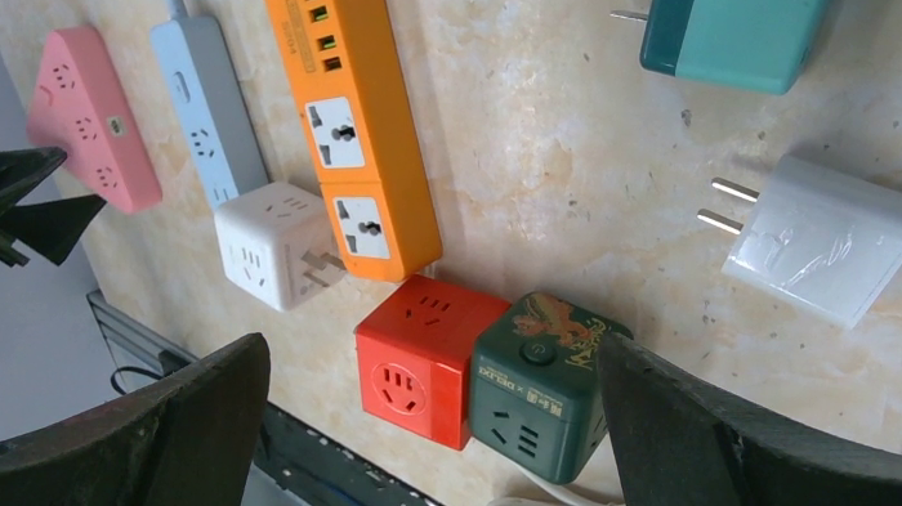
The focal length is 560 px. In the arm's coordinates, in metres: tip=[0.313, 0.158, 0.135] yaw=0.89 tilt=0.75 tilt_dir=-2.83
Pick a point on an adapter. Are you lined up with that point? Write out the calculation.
Adapter: at (829, 236)
Spot straight below the gripper: (614, 209)
Gap right in the picture ~ 0.076 m
Gap up in the picture ~ 0.019 m, after correcting for the viewing angle (in raw pixels, the point is below the landing spot)
Picture right, in the arm's axes = (cos(yaw), sin(yaw)) = (cos(0.89), sin(0.89)) = (0.629, 0.777)
Picture up, in the arm's axes = (-sin(yaw), cos(yaw)) = (-0.777, 0.629)
Move = gap right * picture right + gap up * picture up = 0.076 * (0.629, 0.777) + 0.019 * (-0.777, 0.629) = (0.033, 0.071) m
Target = tip + move = (0.313, 0.158) + (0.033, 0.071) = (0.346, 0.229) m
Distance to move = sqrt(0.033**2 + 0.071**2) = 0.078 m
Lined up (within 0.02 m)? 0.078 >= 0.02, so no
